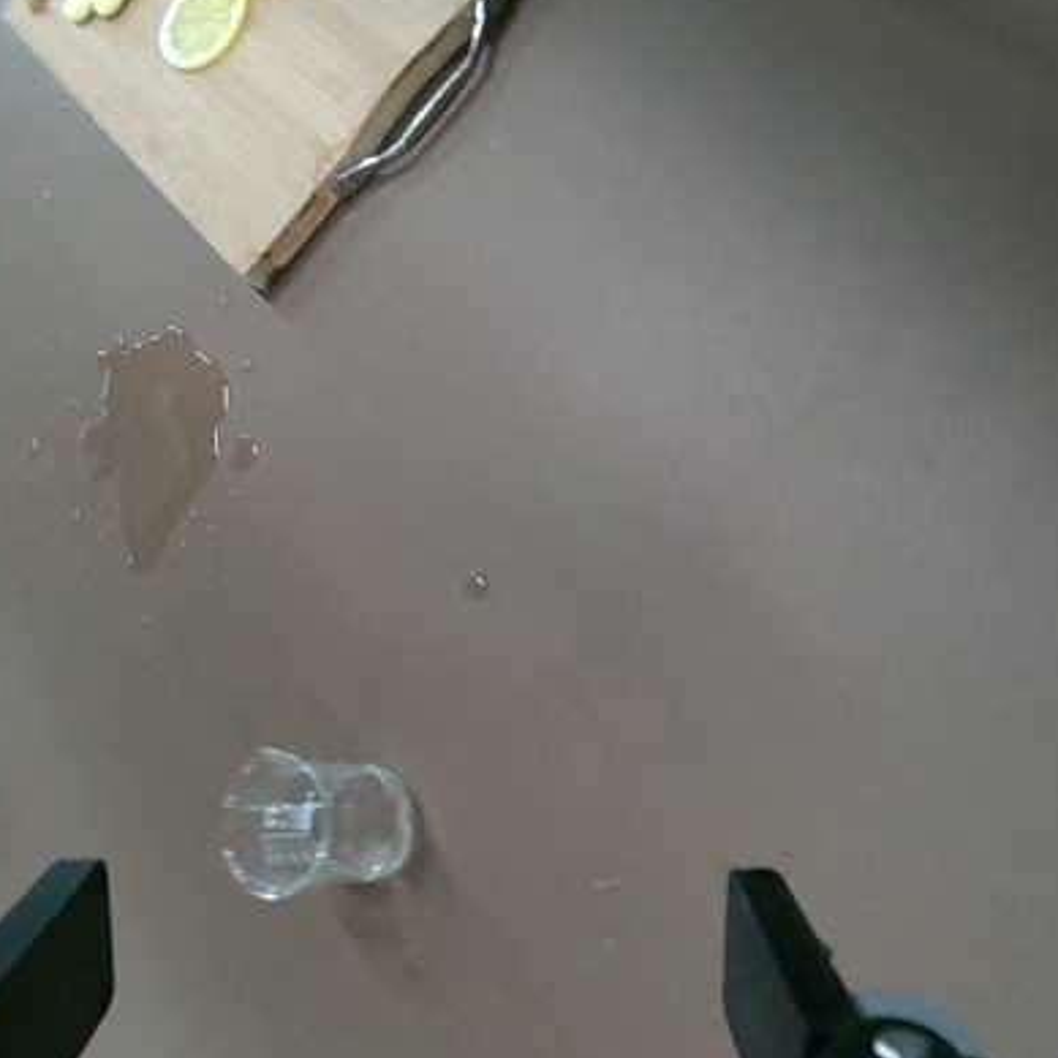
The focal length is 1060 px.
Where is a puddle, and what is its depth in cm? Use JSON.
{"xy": [167, 393], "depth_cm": 53.0}
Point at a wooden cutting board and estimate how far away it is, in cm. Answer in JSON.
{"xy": [246, 137], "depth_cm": 52.1}
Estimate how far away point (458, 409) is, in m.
0.443
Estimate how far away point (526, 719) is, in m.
0.393
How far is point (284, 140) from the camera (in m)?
0.507
